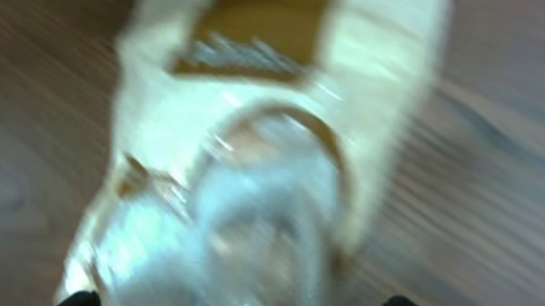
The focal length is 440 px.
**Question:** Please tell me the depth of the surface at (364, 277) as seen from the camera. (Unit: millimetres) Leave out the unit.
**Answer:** 191

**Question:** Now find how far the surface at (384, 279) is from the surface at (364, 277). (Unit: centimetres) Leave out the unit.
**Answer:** 0.8

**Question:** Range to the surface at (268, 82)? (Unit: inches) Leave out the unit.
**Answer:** 7.3

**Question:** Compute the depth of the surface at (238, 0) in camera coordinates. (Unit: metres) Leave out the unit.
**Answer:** 0.217

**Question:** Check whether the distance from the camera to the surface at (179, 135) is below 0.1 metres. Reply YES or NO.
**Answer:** NO

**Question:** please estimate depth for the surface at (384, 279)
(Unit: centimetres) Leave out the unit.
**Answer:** 18.8

